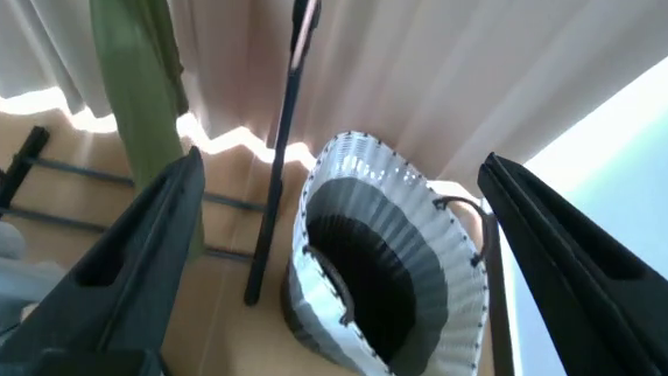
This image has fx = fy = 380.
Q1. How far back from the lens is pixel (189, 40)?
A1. ~33.7 inches

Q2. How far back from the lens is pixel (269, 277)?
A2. ~39.7 inches

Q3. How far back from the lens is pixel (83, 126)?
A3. ~42.3 inches

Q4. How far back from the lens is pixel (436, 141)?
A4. ~45.9 inches

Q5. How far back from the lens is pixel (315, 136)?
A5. ~47.2 inches

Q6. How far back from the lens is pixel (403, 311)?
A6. ~37.9 inches

